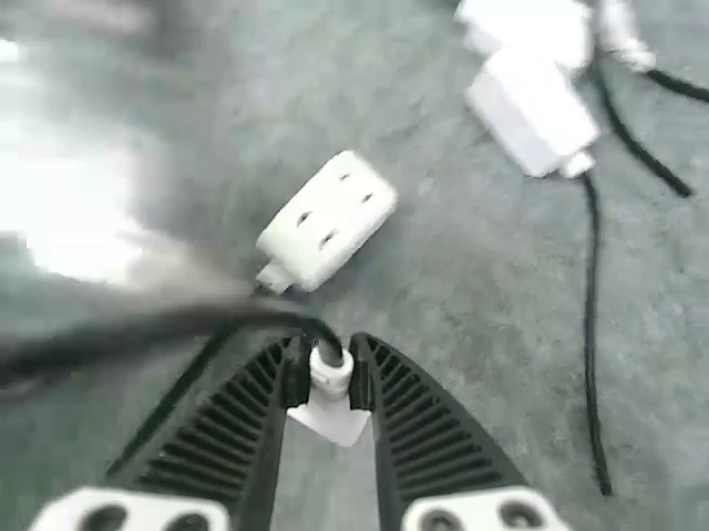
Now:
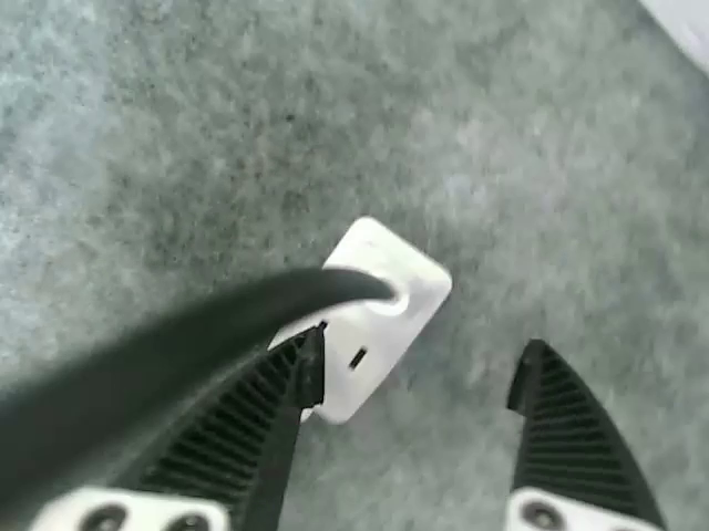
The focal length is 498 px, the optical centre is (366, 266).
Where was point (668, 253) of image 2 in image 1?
[502, 282]
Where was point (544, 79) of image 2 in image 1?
[427, 164]
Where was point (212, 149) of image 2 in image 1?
[204, 179]
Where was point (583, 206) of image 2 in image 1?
[448, 245]
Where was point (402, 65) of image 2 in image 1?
[339, 145]
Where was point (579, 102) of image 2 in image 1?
[448, 181]
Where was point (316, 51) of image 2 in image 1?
[285, 129]
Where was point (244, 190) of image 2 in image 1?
[221, 208]
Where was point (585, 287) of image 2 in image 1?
[447, 299]
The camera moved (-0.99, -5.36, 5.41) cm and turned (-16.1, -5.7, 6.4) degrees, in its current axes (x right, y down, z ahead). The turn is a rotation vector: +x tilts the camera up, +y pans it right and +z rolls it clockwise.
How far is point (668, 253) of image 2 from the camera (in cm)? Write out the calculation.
Match in image 1: (502, 282)
Lens distortion: small
Corrected for the turn = (502, 282) rotated by (16.1, 5.7, -6.4) degrees = (556, 118)
Parallax in y = 118 - 253 = -135 px
Pixels from centre = 118 - 266 = -148 px
Depth = (focal length · move down - pixels from centre · move ahead) / parallax = (498 · (-5.36) - (-148) · 5.41) / (-135) = (-2669.28 - (-800.68)) / (-135) = -1868.6 / (-135) = 13.8 cm
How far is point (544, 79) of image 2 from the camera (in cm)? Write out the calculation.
Match in image 1: (427, 164)
Lens distortion: small
Corrected for the turn = (427, 164) rotated by (16.1, 5.7, -6.4) degrees = (466, -9)
Parallax in y = -9 - 79 = -88 px
Pixels from centre = -9 - 266 = -275 px
Depth = (focal length · move down - pixels from centre · move ahead) / parallax = (498 · (-5.36) - (-275) · 5.41) / (-88) = (-2669.28 - (-1487.75)) / (-88) = -1181.53 / (-88) = 13.4 cm
